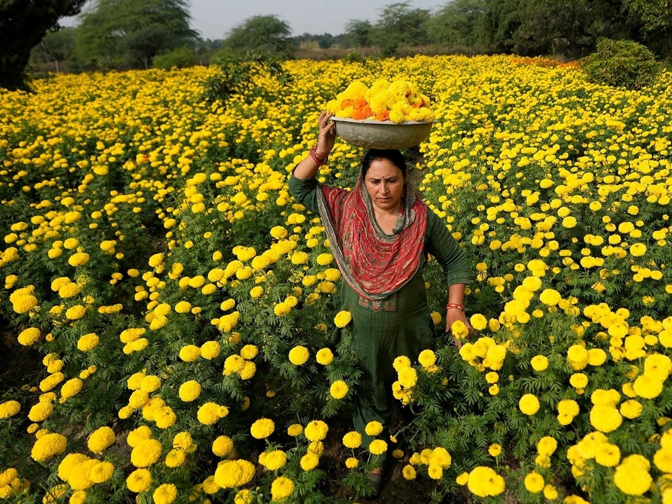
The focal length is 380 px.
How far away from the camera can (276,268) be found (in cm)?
273

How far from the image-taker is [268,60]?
1339 cm

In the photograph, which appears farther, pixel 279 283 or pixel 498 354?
pixel 279 283

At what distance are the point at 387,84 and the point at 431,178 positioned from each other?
3.13m

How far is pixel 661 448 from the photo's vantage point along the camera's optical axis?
1.21 metres

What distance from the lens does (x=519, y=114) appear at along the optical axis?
650cm

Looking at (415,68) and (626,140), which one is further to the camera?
(415,68)

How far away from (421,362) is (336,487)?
36.6 inches

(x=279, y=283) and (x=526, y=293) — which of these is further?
(x=279, y=283)

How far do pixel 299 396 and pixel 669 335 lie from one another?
1.88m

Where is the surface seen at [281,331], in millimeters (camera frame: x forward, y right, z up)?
(2257, -302, -461)

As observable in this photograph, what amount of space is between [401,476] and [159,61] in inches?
1034

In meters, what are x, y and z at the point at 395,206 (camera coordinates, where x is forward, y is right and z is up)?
(2.06, 0.33, 0.25)

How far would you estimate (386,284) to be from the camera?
2050mm

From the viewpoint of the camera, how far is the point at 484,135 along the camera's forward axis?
5601 millimetres

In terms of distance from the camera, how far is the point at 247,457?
2404 millimetres

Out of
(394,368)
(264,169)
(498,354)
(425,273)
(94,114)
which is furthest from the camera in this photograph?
(94,114)

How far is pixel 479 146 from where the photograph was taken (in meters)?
4.94

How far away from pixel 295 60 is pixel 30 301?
2382 centimetres

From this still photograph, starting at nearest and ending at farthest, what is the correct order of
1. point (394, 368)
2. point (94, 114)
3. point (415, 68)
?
point (394, 368)
point (94, 114)
point (415, 68)

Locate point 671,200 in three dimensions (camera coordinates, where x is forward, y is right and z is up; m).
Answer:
(3.29, 3.09, 0.47)

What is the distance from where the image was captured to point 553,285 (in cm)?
293

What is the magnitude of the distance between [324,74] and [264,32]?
2339 cm
